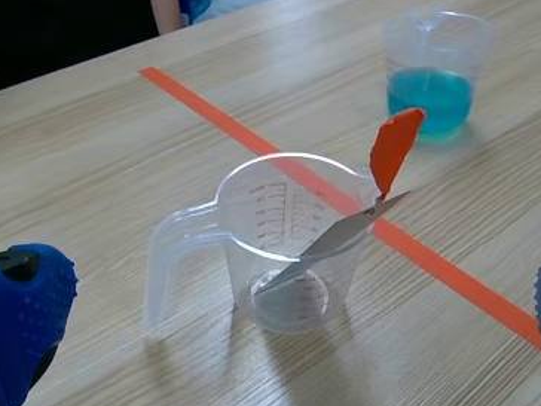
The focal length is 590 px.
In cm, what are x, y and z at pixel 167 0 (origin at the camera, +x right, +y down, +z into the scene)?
(-16.3, -31.7, 94.1)

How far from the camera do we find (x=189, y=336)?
37.3 centimetres

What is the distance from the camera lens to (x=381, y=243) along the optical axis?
43.9 centimetres

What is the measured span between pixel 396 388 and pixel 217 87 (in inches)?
15.30

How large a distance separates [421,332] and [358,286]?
54 mm

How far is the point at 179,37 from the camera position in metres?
0.719

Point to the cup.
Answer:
(286, 250)

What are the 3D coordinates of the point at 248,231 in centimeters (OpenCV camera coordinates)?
(-1.4, 1.9, 38.8)

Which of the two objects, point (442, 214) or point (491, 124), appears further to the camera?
point (491, 124)

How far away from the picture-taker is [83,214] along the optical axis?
469 mm

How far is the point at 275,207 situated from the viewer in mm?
389

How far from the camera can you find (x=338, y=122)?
0.570 metres

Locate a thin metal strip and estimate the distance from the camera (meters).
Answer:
[339,238], 0.289 meters

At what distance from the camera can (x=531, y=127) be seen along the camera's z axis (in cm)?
55.8

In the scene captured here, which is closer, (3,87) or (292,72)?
(292,72)

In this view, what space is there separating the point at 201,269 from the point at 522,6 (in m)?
0.602

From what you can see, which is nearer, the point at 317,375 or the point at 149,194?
the point at 317,375

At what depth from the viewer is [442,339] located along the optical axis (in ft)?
1.212

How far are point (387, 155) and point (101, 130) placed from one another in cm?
39.6
